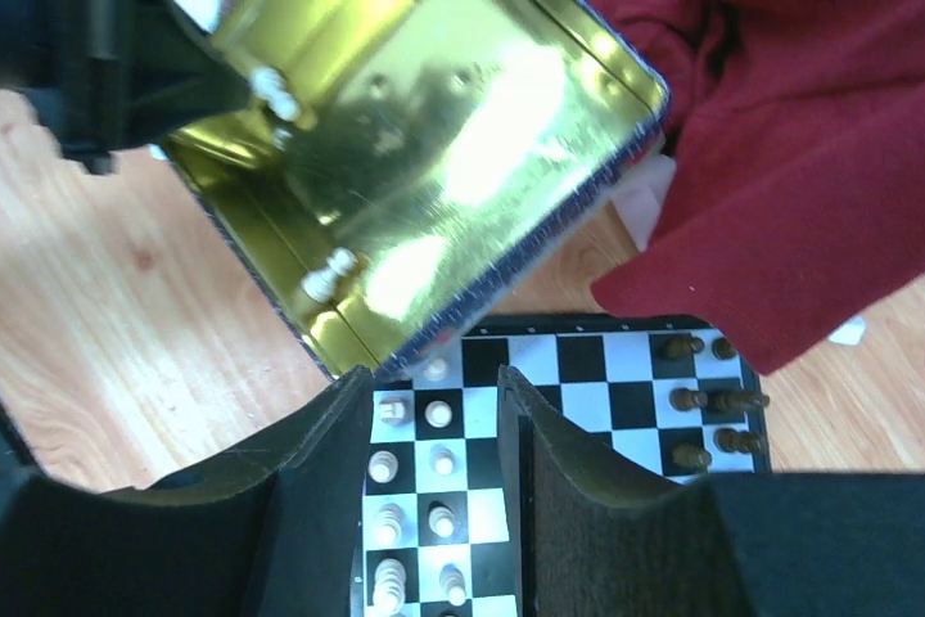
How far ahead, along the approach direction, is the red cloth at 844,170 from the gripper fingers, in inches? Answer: 2.2
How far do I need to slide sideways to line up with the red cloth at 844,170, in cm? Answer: 12.3 right
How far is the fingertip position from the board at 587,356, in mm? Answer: 238
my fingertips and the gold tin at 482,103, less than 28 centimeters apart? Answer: Yep
